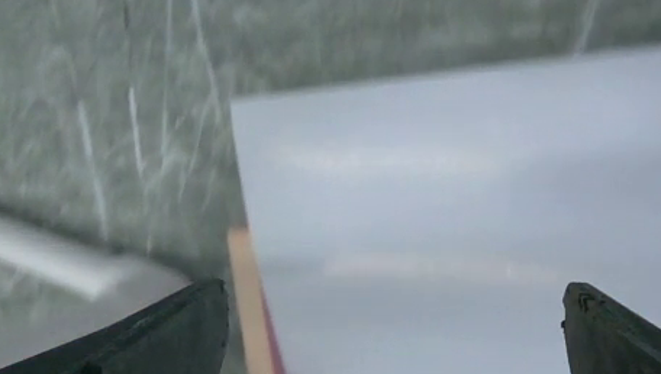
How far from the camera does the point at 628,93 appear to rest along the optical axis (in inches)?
8.61

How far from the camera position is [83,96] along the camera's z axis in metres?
0.373

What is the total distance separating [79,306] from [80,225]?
0.175 feet

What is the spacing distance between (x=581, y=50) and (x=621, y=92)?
0.84 inches

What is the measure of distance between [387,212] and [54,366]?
0.196 m

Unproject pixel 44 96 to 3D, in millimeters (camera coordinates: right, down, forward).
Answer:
(-164, -52, 391)

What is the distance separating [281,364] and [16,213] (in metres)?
0.213

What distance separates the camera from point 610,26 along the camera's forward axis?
0.717 feet

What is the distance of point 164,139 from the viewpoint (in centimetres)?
34.7

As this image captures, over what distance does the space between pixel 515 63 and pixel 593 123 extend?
38 millimetres

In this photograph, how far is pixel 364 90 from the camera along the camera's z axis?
27.7cm

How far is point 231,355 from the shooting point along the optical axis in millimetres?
347

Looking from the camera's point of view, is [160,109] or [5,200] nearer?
[160,109]

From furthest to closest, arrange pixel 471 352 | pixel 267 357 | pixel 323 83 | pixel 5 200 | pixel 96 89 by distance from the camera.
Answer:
1. pixel 5 200
2. pixel 96 89
3. pixel 267 357
4. pixel 323 83
5. pixel 471 352

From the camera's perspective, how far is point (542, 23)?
0.761ft

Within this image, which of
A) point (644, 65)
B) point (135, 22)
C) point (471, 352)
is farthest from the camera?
point (135, 22)

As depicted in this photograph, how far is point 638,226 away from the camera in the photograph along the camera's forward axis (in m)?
0.222

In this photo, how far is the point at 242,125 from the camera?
1.037 feet

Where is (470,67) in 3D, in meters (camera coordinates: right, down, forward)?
(0.056, -0.048, 0.250)

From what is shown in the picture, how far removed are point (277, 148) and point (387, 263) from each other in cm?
7.6

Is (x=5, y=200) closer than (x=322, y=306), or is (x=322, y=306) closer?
(x=322, y=306)

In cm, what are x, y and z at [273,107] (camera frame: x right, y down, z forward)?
(-2.6, -3.7, 30.4)

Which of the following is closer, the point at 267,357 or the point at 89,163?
the point at 267,357
